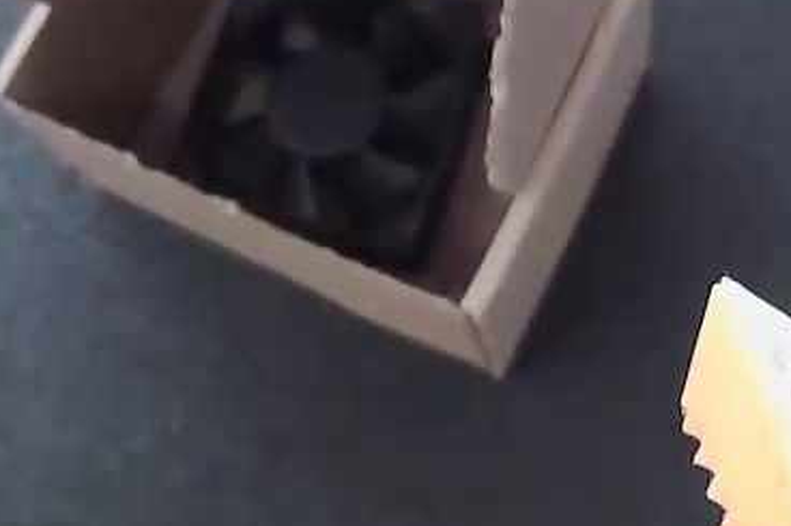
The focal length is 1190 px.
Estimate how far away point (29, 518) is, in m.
0.41
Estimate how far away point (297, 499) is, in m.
0.39
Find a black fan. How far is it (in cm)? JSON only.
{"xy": [340, 82], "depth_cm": 40.7}
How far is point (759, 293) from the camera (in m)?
0.37
